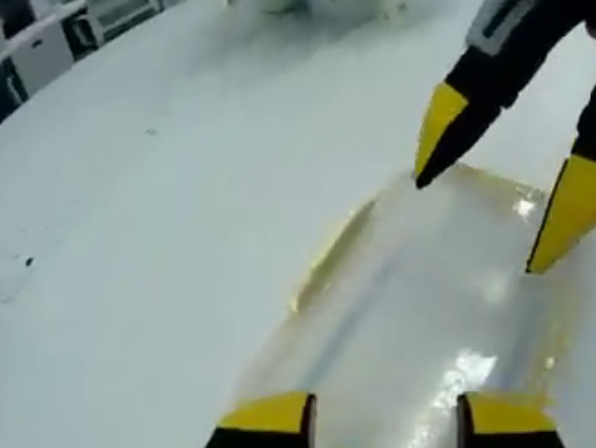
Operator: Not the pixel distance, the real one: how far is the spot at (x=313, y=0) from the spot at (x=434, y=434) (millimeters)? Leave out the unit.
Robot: 651
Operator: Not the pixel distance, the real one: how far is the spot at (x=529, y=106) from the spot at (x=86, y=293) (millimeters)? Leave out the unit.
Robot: 470
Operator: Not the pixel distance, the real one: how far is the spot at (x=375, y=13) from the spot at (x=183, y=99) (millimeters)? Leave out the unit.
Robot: 318
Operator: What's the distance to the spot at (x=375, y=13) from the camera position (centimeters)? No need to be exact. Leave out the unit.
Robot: 53
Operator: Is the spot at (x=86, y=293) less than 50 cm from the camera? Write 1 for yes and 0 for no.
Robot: 1
